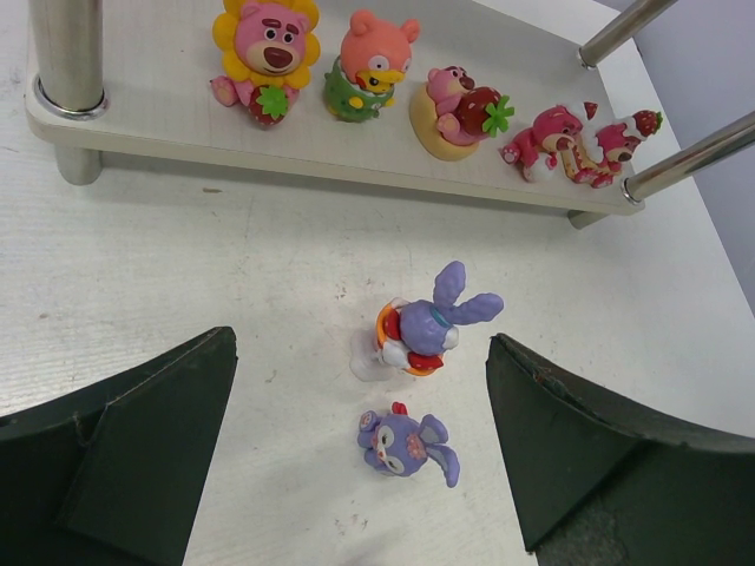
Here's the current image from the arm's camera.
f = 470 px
Input: Which is safer from a crop that removes the bottom part of the photo, the purple bunny at column 399, row 442 or the lilac bunny at column 428, row 330? Return JSON.
Output: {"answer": "the lilac bunny"}
Input: Scanning this photo from bottom to top, which do you reach first, the purple bunny at column 399, row 442 or the lilac bunny at column 428, row 330? Return JSON.
Output: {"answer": "the purple bunny"}
